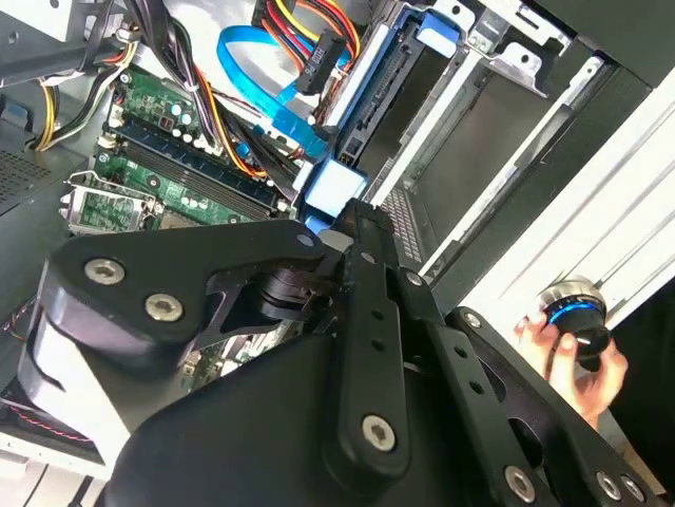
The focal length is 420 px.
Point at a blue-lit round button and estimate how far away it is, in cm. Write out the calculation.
Position in the image: (570, 308)
Edge pixels: (555, 283), (604, 347)
Size in pixels = √((604 − 555)² + (347 − 283)²) = 81 px
Real size ≈ 7.4 cm
Depth = focal length × real size ÷ size in pixels = 420 × 7.4 ÷ 81 = 38.4 cm
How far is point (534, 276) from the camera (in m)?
0.425
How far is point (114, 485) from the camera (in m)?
0.049
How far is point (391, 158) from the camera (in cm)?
20.5
